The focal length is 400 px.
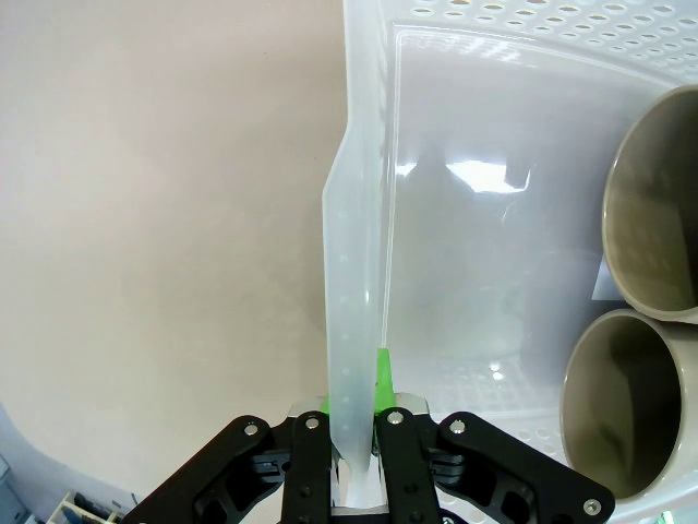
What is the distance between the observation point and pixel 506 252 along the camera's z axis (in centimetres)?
17.6

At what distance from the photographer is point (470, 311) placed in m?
0.187

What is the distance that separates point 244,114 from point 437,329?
0.455 ft

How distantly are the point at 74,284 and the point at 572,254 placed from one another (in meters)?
0.298

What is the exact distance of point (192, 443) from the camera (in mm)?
260

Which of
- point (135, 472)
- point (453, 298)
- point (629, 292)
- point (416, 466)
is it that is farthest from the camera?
point (135, 472)

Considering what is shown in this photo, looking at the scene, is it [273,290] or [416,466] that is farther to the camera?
[273,290]

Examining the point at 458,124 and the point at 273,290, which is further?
the point at 273,290

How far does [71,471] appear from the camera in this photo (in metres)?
0.330

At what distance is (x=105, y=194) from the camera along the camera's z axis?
0.192m

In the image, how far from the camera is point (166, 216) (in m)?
0.192

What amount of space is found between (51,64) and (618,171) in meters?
0.313

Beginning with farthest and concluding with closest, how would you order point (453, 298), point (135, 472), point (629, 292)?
point (135, 472) → point (453, 298) → point (629, 292)

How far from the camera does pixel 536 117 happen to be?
154 mm

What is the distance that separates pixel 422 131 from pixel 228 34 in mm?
100

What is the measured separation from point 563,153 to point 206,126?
0.551 ft

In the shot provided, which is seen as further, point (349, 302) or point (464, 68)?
point (464, 68)

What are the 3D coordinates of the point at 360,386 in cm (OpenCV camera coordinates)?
(0.3, 3.2, 10.2)

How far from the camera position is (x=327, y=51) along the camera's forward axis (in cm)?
15.4

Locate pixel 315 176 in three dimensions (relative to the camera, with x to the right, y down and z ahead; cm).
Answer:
(-1.5, -4.1, 17.5)

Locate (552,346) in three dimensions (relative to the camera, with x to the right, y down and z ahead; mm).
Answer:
(110, 43, 190)

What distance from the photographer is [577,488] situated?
6.9cm

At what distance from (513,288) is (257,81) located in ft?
0.509
